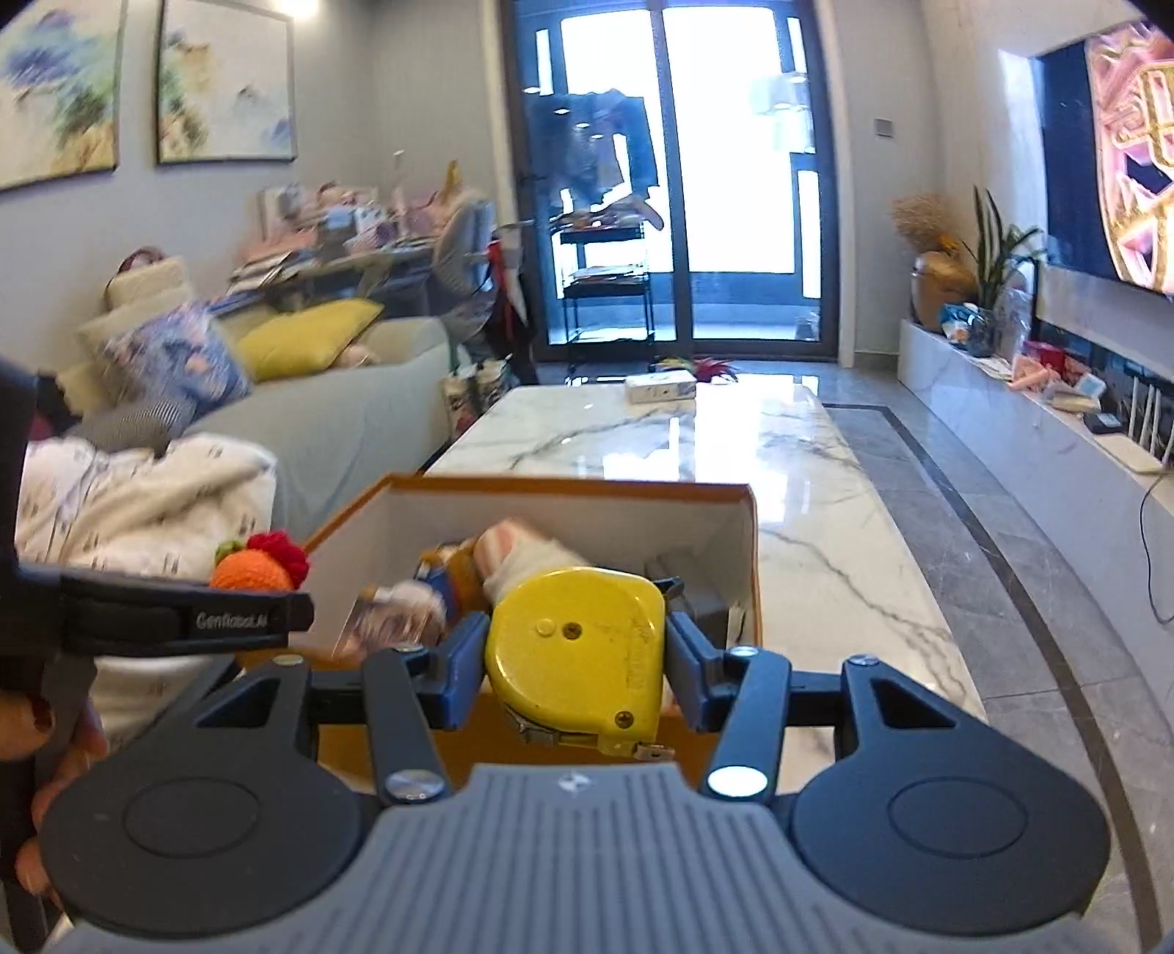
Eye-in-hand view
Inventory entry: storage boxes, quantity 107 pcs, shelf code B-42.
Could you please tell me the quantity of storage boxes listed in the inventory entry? 107 pcs
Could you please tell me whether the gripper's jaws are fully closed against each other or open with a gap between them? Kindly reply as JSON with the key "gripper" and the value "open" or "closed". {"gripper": "open"}
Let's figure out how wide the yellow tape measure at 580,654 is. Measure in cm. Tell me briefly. I'd estimate 4 cm.
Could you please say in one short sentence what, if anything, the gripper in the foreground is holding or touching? The gripper is holding a yellow tape measure.
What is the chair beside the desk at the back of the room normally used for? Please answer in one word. Sitting
